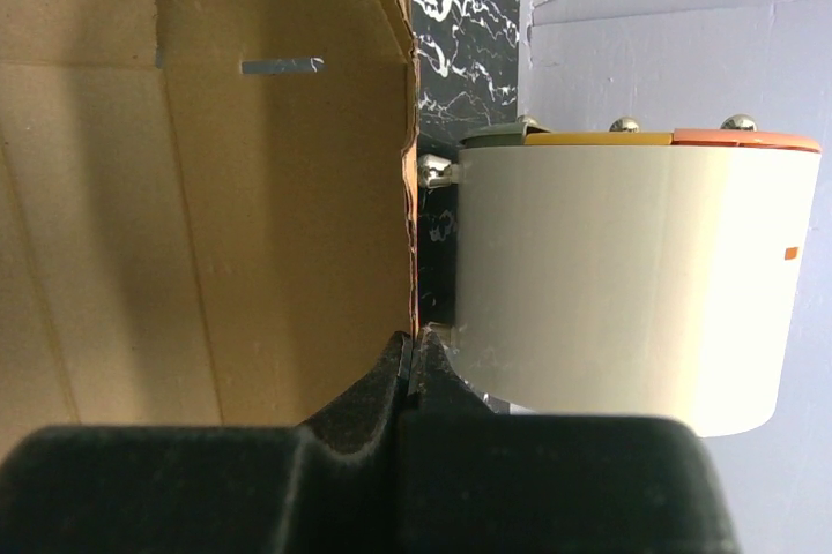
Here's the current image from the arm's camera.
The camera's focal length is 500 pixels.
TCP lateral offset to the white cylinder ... Right by 11.2 centimetres
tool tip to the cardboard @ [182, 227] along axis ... 5.3 centimetres
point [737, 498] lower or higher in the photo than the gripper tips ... Lower
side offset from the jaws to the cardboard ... Left by 8.7 centimetres
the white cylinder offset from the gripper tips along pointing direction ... 9.9 centimetres
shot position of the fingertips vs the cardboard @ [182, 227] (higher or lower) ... Lower
